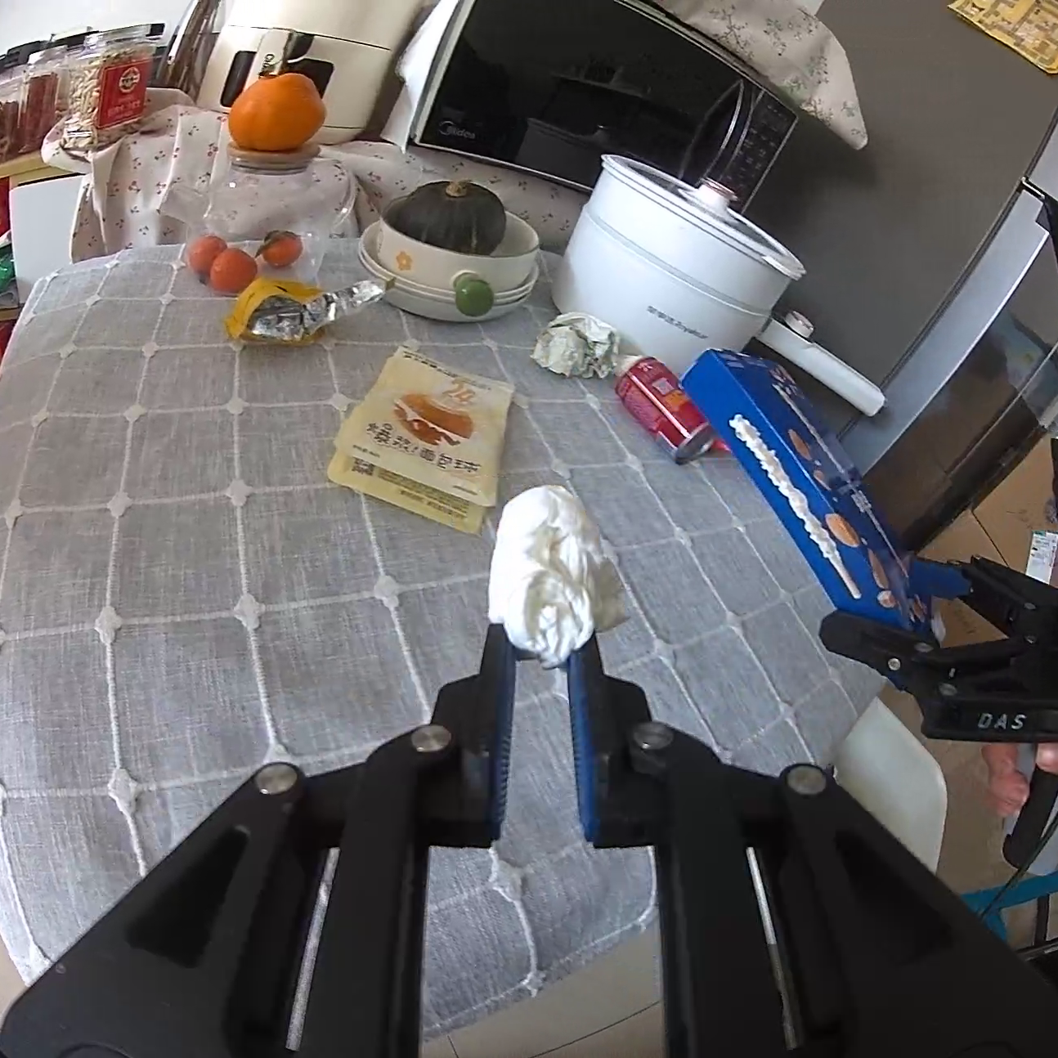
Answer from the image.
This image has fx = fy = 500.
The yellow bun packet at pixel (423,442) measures 9.4 centimeters across.
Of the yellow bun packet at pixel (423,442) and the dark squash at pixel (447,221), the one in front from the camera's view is the yellow bun packet.
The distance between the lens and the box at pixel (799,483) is 19.2 centimeters.
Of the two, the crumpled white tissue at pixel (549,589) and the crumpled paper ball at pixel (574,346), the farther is the crumpled paper ball.
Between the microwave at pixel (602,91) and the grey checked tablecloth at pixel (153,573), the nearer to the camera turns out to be the grey checked tablecloth.
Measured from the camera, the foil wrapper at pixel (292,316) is 30.1 centimeters away.
